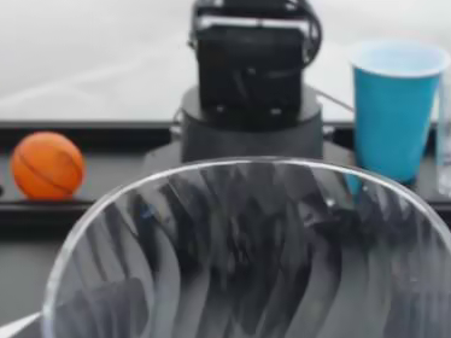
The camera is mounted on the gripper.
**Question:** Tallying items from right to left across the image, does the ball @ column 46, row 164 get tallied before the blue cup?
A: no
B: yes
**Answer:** A: no

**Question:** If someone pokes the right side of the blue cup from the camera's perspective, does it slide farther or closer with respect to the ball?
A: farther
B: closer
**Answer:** B: closer

